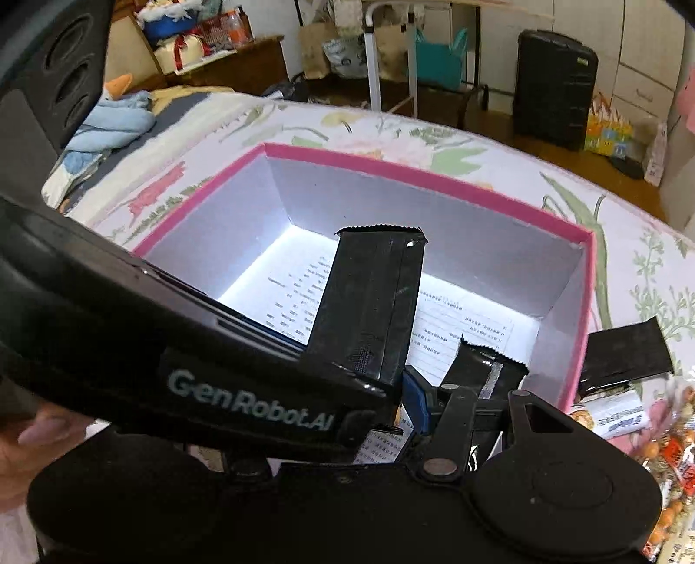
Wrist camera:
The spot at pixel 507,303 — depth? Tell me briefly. Looks like 24.9cm.
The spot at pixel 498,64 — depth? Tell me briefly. Looks like 110.1cm.
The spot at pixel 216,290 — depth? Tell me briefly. Looks like 29.9cm.
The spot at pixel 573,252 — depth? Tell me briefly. Looks like 16.9cm.
